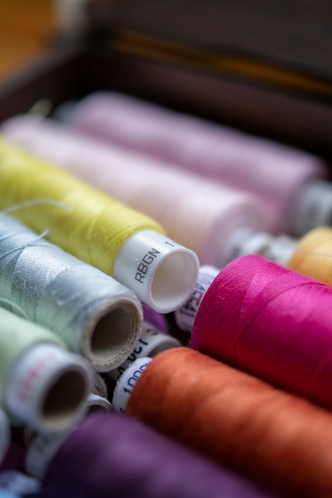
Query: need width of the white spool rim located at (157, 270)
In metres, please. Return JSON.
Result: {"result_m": 0.013}
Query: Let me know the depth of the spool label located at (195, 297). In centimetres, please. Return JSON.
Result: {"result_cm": 12.1}
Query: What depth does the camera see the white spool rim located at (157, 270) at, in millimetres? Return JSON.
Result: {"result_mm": 118}
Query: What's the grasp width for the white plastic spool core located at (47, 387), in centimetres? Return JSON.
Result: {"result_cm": 1.2}
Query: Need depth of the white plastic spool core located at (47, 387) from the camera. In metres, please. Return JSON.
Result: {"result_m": 0.096}
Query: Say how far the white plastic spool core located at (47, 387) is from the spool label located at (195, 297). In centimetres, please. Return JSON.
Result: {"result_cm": 3.4}
